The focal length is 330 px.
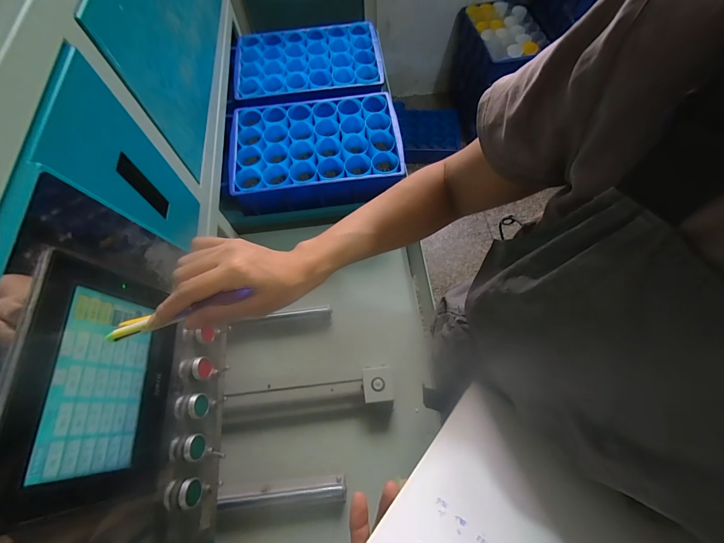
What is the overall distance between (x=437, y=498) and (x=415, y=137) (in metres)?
1.454

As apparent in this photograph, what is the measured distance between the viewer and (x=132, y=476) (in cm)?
30.4

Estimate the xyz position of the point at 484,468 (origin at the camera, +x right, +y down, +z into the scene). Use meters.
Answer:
(0.109, 0.176, 0.293)

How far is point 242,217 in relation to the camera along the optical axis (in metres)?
0.809

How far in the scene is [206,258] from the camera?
29.6cm

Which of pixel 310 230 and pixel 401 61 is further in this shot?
pixel 401 61

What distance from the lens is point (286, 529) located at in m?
0.641

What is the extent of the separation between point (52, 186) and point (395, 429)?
66.5 cm

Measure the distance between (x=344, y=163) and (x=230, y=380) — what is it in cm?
54.9

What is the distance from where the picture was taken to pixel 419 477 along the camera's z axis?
11.02 inches

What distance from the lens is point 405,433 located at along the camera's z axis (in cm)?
68.4

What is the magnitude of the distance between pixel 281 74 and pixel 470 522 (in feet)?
3.307

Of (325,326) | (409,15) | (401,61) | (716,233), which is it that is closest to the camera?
(716,233)

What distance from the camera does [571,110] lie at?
196 mm

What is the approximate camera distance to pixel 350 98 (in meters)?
0.855

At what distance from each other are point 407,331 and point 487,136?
57.0cm

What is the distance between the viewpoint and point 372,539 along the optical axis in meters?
0.237

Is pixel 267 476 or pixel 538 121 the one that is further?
pixel 267 476

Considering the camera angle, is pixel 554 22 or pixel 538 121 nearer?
pixel 538 121

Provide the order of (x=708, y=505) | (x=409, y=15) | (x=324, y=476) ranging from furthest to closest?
(x=409, y=15)
(x=324, y=476)
(x=708, y=505)

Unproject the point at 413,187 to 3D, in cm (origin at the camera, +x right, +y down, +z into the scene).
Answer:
(5.7, -9.3, 36.7)

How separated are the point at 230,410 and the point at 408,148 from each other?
4.114 feet

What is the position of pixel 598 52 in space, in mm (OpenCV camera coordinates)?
(124, -115, 173)
